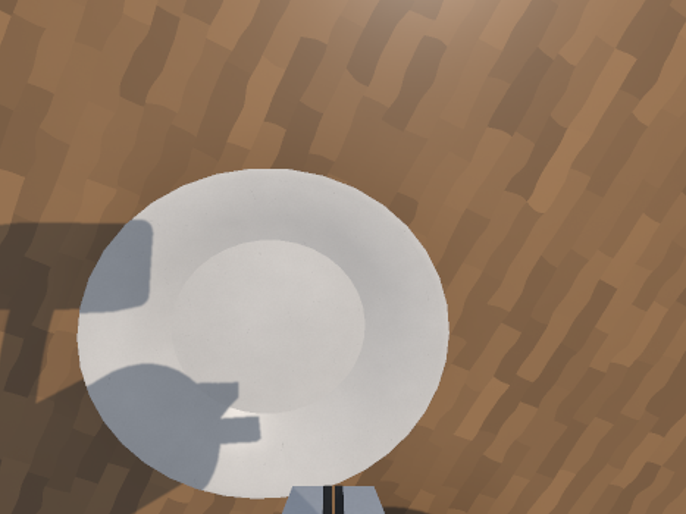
(1) Now find how far the plate near x=263, y=332 is from the spot at x=603, y=497. [inches]
Solution: I'd say 8.2 in.
(2) Give me the range from the camera to the plate near x=263, y=332. [inches]
Solution: 9.3 in.
(3) How much is the distance from the spot at x=501, y=433 to the spot at x=178, y=438? [inches]
Solution: approx 6.2 in
(4) For the log: distance between the spot at x=680, y=263 and the spot at x=406, y=90? [inches]
Solution: About 6.1 in apart.
(5) The spot at x=498, y=191 and the spot at x=435, y=122: distance? [inches]
Solution: About 1.6 in apart.
